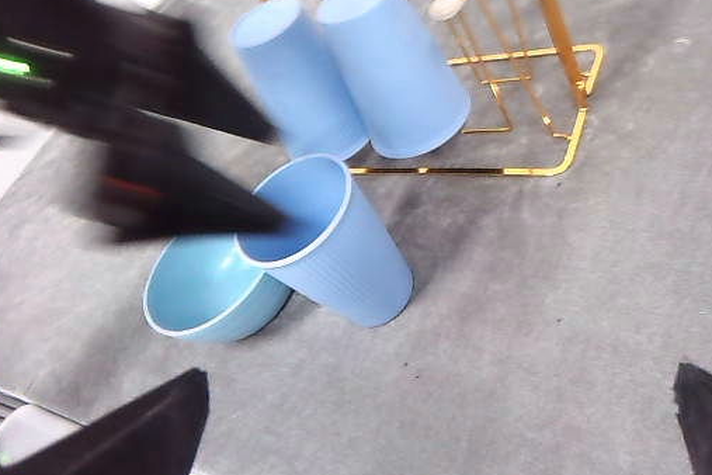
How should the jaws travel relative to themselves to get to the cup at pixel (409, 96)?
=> 0.022 m to the left, then 0.004 m up, then 0.334 m forward
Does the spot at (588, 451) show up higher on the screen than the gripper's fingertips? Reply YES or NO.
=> NO
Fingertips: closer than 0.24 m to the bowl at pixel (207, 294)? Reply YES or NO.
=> NO
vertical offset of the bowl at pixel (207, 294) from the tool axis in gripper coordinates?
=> 0.158 m down
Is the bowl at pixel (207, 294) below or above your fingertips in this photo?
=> above
